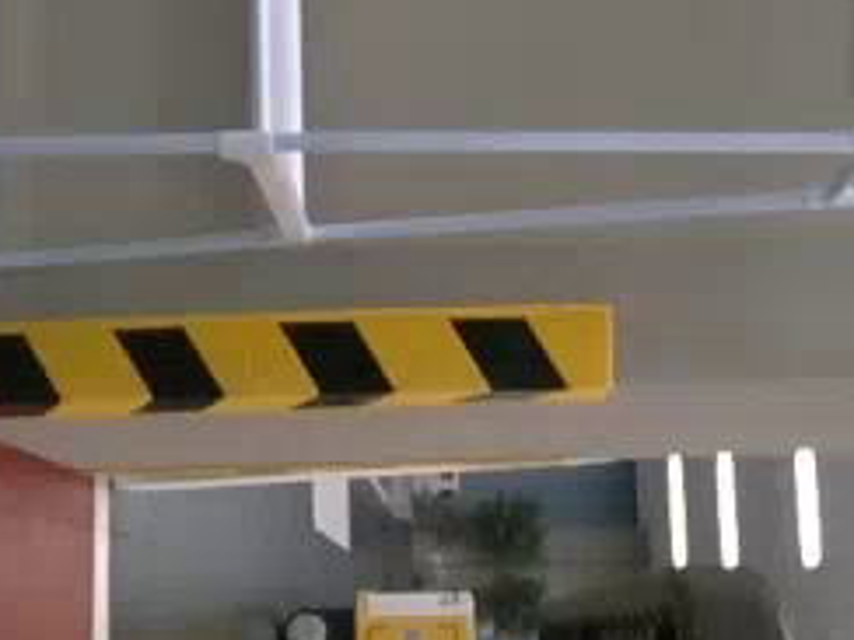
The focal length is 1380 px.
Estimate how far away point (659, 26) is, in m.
1.529
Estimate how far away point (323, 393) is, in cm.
152.6
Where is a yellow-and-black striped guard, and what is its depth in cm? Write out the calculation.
Position in the image: (264, 361)
Edge pixels: (259, 317), (262, 411)
Size in pixels = √((262 − 259)² + (411 − 317)²) = 94 px
True size ≈ 10.7 cm
Distance from the camera = focal length × true size / size in pixels = 1380 × 10.7 / 94 = 157.1 cm
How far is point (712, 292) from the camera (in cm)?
147.6
